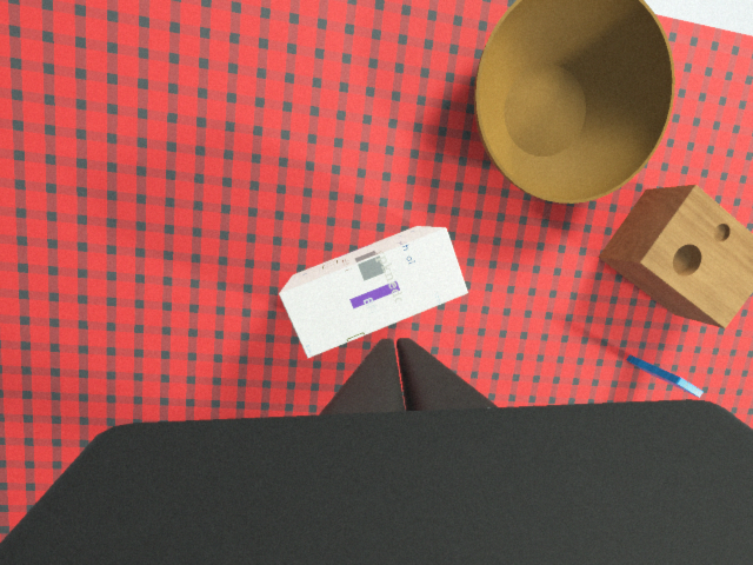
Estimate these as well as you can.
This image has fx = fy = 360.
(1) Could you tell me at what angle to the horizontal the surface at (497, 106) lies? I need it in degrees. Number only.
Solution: 32
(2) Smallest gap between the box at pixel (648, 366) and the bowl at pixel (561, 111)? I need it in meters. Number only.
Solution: 0.189
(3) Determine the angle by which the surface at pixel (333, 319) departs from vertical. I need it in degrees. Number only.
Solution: 90
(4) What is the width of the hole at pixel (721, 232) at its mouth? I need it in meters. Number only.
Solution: 0.017
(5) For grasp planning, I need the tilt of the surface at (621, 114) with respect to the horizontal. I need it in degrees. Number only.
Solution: 40
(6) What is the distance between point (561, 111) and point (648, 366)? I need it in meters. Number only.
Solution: 0.273
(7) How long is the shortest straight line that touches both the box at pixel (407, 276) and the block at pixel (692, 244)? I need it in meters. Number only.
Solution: 0.176
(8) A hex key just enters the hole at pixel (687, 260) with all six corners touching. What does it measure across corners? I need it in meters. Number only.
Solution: 0.029
